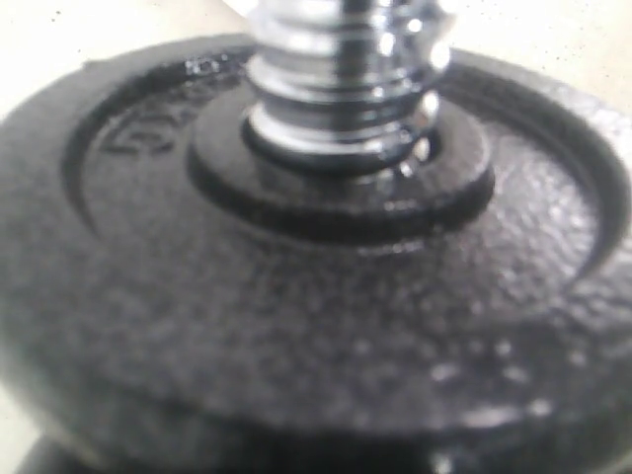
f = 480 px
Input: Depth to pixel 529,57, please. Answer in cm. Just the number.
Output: 26.4
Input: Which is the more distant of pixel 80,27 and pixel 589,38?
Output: pixel 80,27
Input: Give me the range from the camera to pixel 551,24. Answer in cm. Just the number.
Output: 26.6
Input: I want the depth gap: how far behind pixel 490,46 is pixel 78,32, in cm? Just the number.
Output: 5.4
